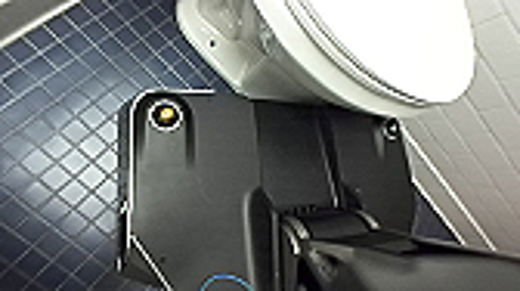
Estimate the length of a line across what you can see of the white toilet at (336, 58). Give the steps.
True span ≈ 62.6 cm
Endpoints: (205, 58), (472, 58)
Apparent span = 472 - 205 = 267 px
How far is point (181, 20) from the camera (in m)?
0.777
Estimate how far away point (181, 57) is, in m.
0.795
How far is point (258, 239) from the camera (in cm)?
47.4
